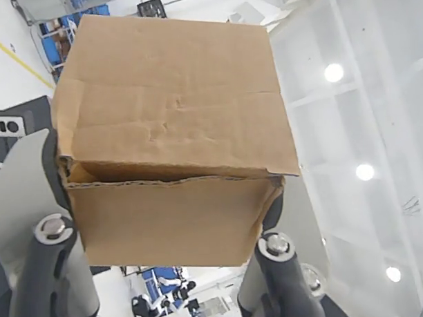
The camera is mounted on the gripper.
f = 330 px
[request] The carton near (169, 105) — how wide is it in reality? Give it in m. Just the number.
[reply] 0.072
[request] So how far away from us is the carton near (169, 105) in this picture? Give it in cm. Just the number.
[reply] 10.6
